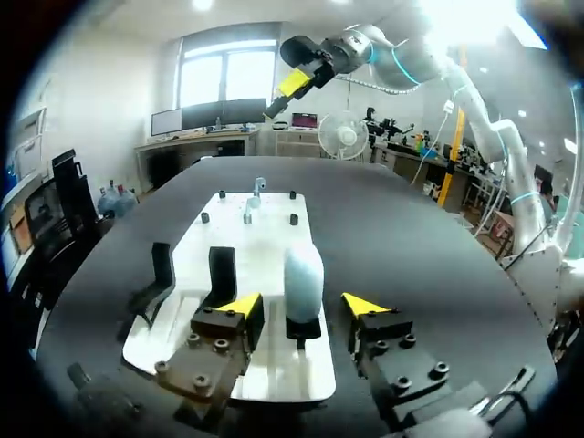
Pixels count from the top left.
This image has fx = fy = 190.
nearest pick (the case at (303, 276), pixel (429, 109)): case at (303, 276)
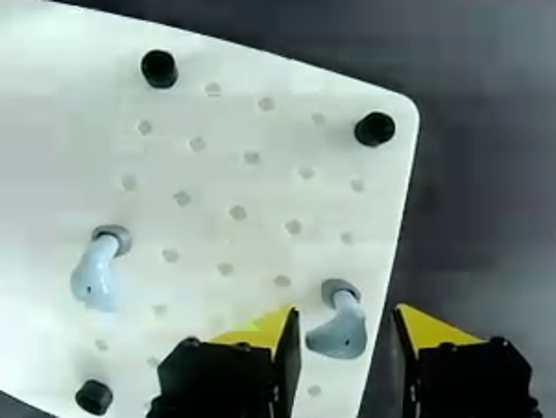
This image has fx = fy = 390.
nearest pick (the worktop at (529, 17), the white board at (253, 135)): white board
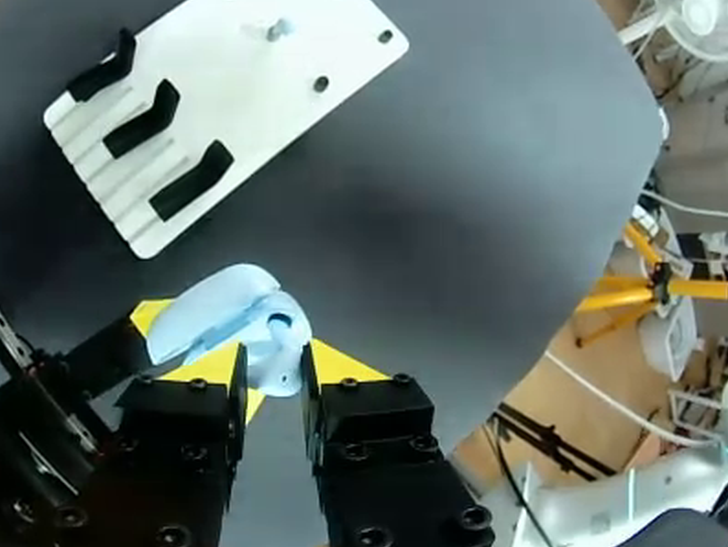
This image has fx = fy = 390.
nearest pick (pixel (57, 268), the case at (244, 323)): case at (244, 323)
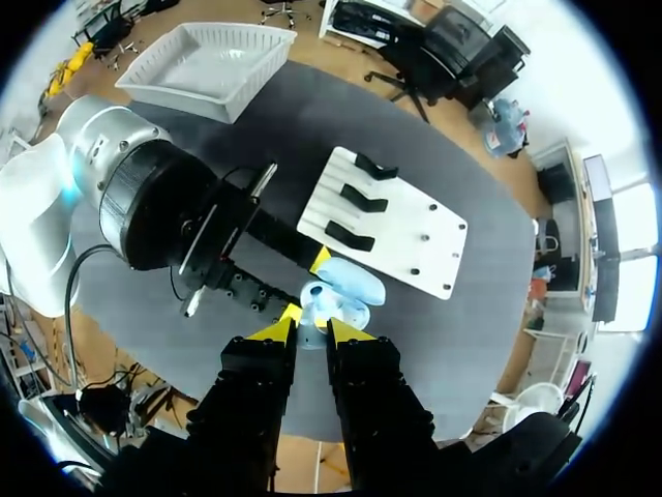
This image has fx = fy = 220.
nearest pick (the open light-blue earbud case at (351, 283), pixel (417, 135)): open light-blue earbud case at (351, 283)
